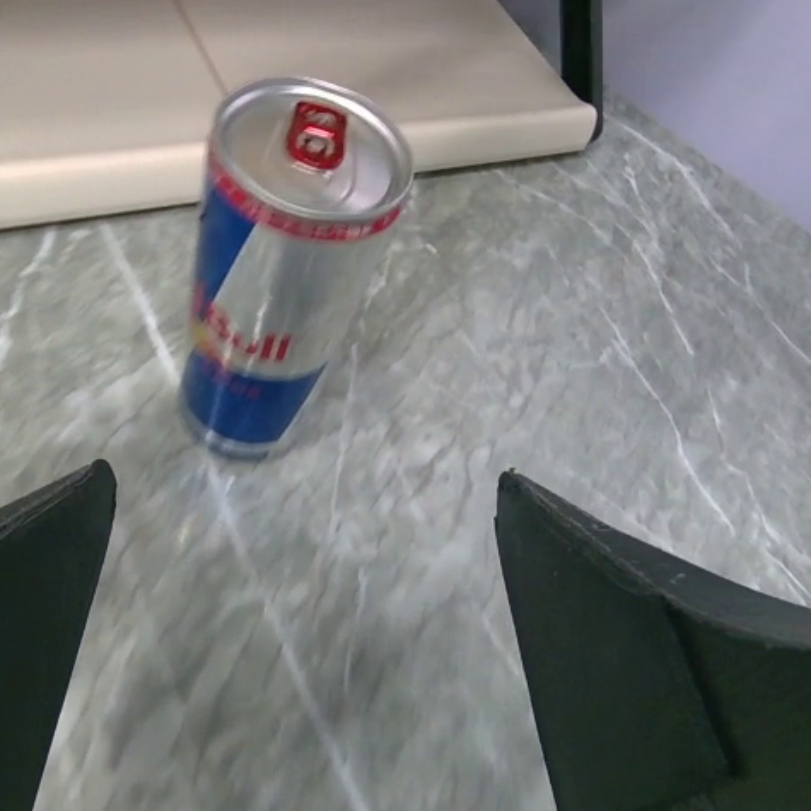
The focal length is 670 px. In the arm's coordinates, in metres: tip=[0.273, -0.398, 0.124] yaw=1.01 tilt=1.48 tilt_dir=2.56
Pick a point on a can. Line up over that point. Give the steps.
Can: pixel (309, 175)
Where the gripper would land: (234, 618)
Gap right in the picture ≈ -0.008 m (as if seen from straight overhead; perspective puts the point's pixel right of the landing spot)
Gap up in the picture ≈ 0.068 m
Picture right, in the arm's axes = (cos(yaw), sin(yaw)) = (cos(1.01), sin(1.01)) = (0.532, 0.847)
Picture up, in the arm's axes = (-sin(yaw), cos(yaw)) = (-0.847, 0.532)
Move = gap right × picture right + gap up × picture up = -0.008 × (0.532, 0.847) + 0.068 × (-0.847, 0.532) = (-0.062, 0.029) m
Goal = tip + move = (0.273, -0.398) + (-0.062, 0.029) = (0.211, -0.369) m
Distance to move = √((-0.062)² + 0.029²) = 0.068 m
Lined up already (within 0.02 m)? 0.068 ≥ 0.02, so no
